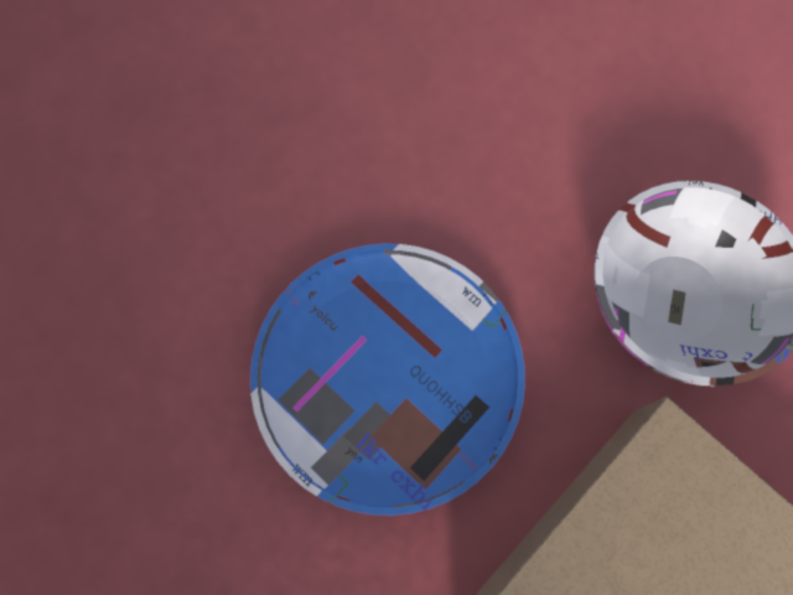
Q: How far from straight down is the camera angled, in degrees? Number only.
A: 17
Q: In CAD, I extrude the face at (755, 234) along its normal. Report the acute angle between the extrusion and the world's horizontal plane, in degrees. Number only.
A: 30
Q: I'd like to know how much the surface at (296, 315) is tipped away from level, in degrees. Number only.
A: 18
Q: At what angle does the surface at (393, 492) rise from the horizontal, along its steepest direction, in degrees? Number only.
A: 20
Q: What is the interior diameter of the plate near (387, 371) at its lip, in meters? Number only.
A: 0.168
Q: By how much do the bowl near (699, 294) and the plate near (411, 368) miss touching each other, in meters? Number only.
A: 0.055
